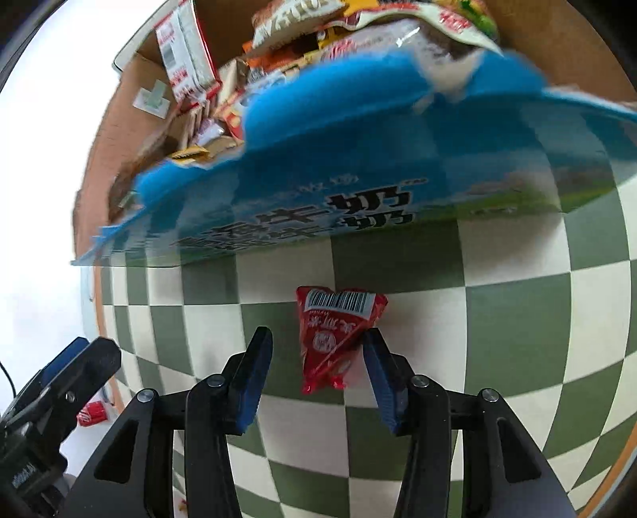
Input: Please verify whether the lens is less than 30 cm from the red triangular snack packet.
Output: Yes
